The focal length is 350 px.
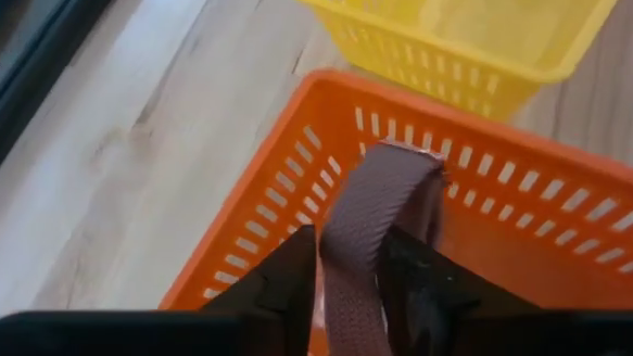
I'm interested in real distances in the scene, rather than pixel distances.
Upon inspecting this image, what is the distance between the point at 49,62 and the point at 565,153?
0.33 metres

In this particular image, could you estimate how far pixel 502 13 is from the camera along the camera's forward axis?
183 mm

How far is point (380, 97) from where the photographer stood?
12.1 cm

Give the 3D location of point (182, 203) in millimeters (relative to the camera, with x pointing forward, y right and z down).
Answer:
(194, -74, 14)

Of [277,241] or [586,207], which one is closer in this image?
[586,207]

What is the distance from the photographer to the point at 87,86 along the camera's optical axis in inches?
9.97

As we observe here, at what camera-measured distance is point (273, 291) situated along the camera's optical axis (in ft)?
0.21

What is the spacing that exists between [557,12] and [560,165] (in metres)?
0.12

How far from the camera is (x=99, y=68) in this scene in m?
0.26

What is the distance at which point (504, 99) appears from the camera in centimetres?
13.1

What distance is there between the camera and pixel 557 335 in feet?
0.12

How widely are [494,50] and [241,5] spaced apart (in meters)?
0.17

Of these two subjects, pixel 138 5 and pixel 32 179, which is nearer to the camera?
pixel 32 179

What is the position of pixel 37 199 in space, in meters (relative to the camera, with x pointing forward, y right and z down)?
(0.225, -0.181, 0.014)

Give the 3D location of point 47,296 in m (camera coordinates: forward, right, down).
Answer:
(0.195, -0.152, 0.067)

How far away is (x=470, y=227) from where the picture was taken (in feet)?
0.49

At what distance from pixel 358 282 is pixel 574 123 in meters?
0.13

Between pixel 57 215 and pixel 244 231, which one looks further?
pixel 57 215

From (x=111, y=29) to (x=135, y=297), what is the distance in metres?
0.21

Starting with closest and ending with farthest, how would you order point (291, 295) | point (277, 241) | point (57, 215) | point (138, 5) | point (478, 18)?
point (291, 295) < point (277, 241) < point (478, 18) < point (57, 215) < point (138, 5)

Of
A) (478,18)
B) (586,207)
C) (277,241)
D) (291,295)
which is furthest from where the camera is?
(478,18)

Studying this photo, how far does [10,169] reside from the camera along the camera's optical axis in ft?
0.79

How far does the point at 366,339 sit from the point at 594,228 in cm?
8.2
